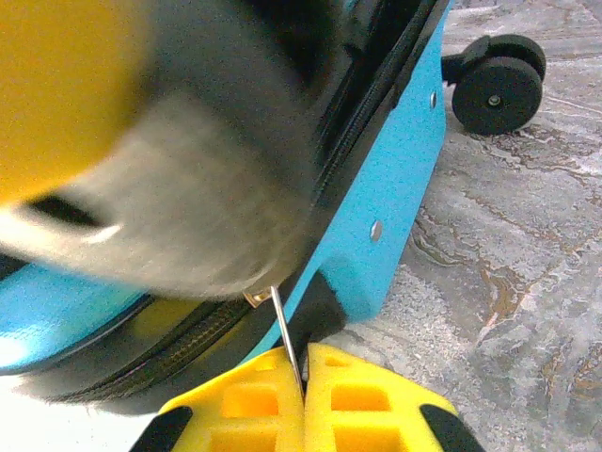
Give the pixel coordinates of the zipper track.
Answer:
[169,348]

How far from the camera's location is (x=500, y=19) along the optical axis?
38.1cm

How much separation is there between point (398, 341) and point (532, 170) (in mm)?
150

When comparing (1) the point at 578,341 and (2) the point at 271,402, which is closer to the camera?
(2) the point at 271,402

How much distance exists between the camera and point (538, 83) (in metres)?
0.240

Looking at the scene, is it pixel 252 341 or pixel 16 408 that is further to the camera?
pixel 16 408

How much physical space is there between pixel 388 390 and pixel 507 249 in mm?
183

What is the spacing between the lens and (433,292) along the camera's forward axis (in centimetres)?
21.5

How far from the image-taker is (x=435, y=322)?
20.3cm

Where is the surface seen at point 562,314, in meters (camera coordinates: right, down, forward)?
(0.133, 0.044, 0.185)

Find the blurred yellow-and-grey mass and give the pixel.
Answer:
[141,141]

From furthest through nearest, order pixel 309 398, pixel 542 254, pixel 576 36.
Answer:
pixel 576 36, pixel 542 254, pixel 309 398

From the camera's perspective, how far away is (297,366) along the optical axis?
79 millimetres

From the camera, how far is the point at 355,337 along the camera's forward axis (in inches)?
8.39

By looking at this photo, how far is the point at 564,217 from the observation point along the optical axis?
21.8 cm

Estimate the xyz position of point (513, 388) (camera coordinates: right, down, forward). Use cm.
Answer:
(10.0, 7.6, 17.2)

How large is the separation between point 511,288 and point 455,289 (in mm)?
29

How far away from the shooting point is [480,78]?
24.9 cm

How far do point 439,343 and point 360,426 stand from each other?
15.5cm
